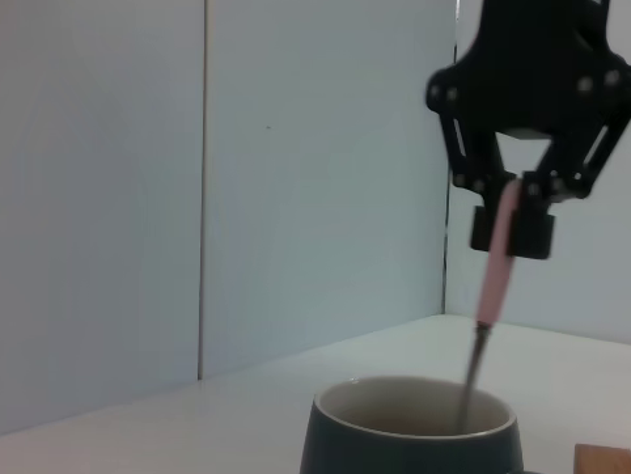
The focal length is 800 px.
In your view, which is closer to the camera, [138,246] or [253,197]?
[138,246]

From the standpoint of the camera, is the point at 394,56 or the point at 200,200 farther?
the point at 394,56

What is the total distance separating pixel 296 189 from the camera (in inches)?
29.00

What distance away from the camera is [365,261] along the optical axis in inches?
33.29

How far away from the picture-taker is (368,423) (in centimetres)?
34.0

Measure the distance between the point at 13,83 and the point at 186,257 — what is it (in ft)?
0.647

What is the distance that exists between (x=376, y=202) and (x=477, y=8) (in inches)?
11.07

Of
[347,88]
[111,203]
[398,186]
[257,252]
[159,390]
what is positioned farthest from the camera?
[398,186]

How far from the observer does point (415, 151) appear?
90.4 cm

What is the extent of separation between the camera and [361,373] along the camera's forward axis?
707 millimetres

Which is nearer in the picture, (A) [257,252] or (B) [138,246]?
(B) [138,246]

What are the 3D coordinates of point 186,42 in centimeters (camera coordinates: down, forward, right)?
(-14.9, 60.6, -9.9)

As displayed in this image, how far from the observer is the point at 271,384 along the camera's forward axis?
665 millimetres

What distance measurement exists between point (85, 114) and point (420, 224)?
0.487 metres

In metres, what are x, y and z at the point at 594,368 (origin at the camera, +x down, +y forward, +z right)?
(0.122, 0.757, 0.259)

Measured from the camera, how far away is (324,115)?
758 mm

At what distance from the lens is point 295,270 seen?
749mm

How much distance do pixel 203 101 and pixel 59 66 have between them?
0.134 m

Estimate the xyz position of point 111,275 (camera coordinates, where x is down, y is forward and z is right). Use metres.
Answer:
(0.028, 0.575, -0.147)

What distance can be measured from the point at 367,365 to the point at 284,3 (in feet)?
1.094

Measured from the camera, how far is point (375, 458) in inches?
11.20

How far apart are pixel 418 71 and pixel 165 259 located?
41.3 centimetres

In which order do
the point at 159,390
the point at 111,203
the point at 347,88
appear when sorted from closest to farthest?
the point at 111,203 → the point at 159,390 → the point at 347,88
